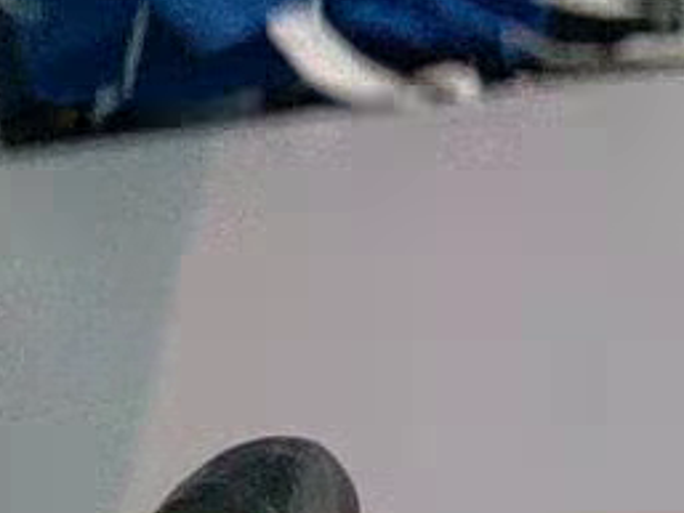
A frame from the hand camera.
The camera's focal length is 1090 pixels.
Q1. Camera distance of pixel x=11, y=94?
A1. Around 79.1 centimeters.

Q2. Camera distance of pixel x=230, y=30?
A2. Around 72.3 centimeters.

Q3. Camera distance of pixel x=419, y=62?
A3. Around 77.2 centimeters.

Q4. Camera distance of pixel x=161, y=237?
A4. Around 50.8 centimeters.

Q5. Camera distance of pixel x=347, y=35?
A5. Around 76.3 centimeters.

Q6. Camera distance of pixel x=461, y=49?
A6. Around 77.8 centimeters.

